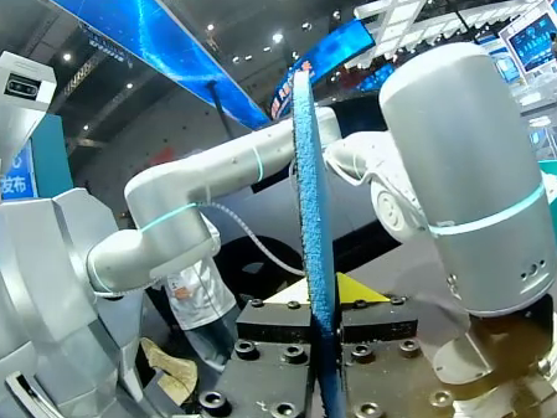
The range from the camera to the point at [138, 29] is 12.2 feet.
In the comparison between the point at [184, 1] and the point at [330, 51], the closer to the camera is the point at [184, 1].
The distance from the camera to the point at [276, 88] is 21.0 feet.
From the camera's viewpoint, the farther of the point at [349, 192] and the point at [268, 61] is the point at [268, 61].
